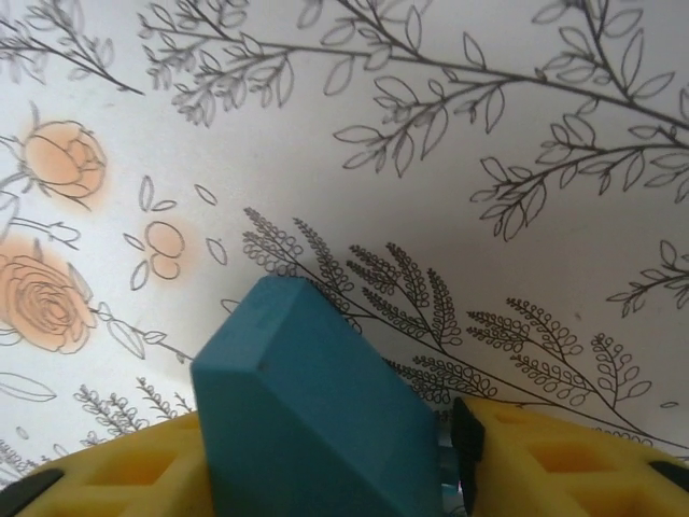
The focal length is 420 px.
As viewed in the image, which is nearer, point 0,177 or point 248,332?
point 248,332

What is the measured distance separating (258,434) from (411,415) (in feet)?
0.118

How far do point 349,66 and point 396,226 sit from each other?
29 millimetres

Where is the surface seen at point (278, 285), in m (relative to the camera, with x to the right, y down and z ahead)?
(-0.014, 0.006, 0.084)

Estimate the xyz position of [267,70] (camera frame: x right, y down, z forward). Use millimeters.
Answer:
(-14, -33, 73)

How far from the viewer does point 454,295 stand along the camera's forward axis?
0.271 ft

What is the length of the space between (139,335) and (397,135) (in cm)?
7.6

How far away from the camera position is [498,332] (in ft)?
0.275

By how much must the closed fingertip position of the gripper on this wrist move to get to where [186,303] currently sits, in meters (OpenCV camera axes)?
(-0.037, -0.025, 0.001)

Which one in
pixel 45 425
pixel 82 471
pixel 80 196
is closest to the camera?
pixel 82 471

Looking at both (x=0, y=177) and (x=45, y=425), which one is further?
(x=45, y=425)

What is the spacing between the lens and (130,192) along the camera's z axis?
8.7cm

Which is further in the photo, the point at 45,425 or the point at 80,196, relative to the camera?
the point at 45,425

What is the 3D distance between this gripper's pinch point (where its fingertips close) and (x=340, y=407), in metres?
0.024

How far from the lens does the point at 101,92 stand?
0.263 feet

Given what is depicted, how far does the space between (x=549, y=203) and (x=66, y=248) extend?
0.336 feet

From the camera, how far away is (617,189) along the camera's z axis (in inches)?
2.77

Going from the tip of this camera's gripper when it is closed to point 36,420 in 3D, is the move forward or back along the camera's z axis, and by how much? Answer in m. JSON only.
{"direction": "forward", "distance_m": 0.026}

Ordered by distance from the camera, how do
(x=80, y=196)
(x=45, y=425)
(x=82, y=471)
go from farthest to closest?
(x=45, y=425)
(x=80, y=196)
(x=82, y=471)

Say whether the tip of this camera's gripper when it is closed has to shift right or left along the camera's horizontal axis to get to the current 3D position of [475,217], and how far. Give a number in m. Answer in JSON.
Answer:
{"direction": "right", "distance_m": 0.022}

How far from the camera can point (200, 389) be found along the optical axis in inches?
2.47

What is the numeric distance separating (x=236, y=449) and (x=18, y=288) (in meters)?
0.077

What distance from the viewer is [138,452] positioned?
7.0 centimetres

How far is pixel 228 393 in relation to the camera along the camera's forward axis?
0.062 metres

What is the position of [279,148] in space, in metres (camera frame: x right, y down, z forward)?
(-0.013, -0.020, 0.078)

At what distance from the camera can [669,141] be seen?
67mm
